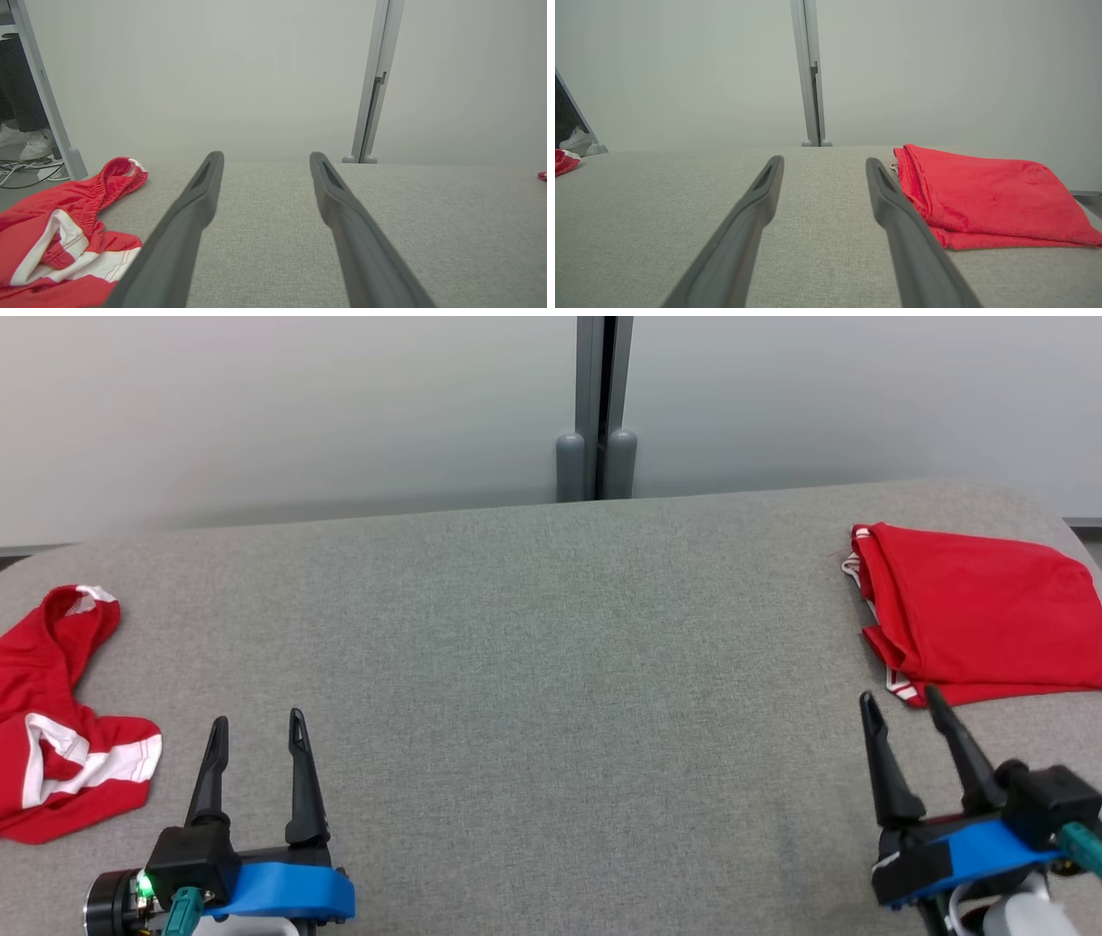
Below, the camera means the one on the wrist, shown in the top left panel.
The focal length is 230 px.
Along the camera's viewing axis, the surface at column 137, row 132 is seventy-three centimetres out.
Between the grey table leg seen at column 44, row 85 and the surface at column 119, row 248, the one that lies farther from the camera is the grey table leg seen at column 44, row 85.
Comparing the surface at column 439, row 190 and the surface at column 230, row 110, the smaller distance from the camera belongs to the surface at column 439, row 190.
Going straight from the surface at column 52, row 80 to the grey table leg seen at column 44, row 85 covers five centimetres.
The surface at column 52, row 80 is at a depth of sixty-six centimetres.
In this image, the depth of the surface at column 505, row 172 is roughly forty-one centimetres.
